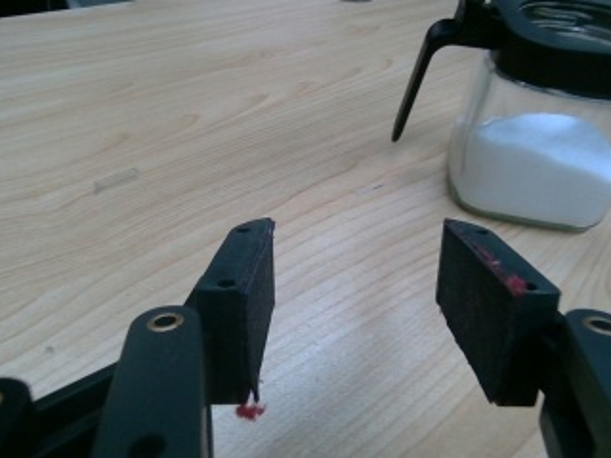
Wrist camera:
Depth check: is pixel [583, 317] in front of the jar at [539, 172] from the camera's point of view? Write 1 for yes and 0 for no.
1
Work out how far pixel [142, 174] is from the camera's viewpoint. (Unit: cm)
Close to 21.2cm.
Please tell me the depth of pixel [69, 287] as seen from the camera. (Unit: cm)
It's roughly 16.1cm from the lens.
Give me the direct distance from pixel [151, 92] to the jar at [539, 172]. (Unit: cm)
Looks like 23.4cm.
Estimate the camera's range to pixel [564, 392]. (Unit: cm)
6.4cm from the camera.
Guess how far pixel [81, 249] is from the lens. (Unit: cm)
About 17.5cm from the camera.
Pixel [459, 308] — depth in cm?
It's 9.1cm away.
